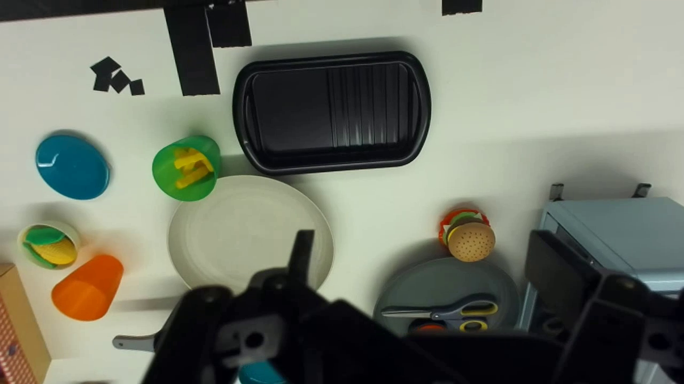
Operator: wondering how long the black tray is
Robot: 10.1 inches
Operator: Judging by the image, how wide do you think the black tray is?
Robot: 6.0 inches
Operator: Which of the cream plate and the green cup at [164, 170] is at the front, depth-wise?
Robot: the green cup
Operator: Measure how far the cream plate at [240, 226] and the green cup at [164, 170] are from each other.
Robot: 6.0 inches
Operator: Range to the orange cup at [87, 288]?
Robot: 22.2 inches
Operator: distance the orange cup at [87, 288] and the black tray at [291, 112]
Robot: 15.3 inches
